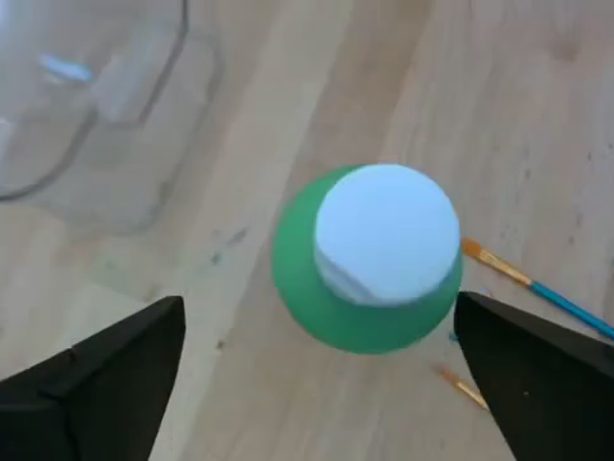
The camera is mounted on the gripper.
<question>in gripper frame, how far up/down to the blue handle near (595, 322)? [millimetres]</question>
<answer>Go 62mm down.</answer>
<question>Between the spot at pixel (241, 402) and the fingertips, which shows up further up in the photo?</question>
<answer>The fingertips are further up in the photo.</answer>
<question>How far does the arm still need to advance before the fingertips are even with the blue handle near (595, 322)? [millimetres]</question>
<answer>It's 93mm.</answer>
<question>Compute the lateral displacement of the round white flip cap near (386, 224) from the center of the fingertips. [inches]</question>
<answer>It comes to 0.5in to the right.</answer>
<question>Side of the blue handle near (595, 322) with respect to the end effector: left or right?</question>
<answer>Looks like right.</answer>
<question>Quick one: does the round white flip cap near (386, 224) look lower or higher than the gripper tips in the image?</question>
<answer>The round white flip cap near (386, 224) is higher in the image.</answer>
